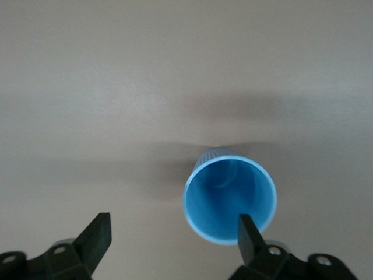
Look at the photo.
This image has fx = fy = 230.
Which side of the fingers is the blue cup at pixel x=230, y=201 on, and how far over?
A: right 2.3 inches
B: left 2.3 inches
A
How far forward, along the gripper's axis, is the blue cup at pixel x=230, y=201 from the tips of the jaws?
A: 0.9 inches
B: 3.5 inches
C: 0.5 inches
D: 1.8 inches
B
